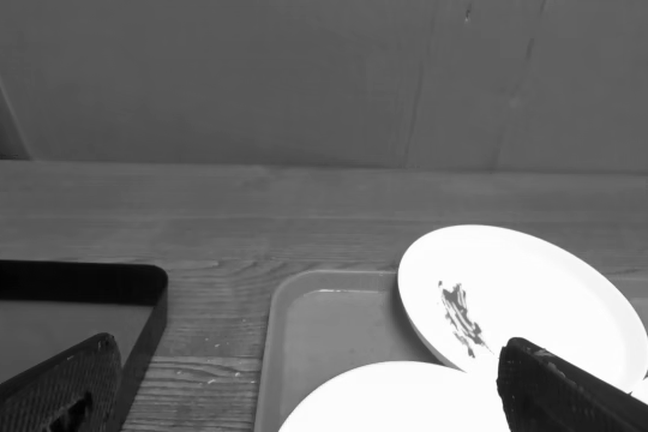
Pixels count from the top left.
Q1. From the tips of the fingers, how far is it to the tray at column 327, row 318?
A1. 24.3 centimeters.

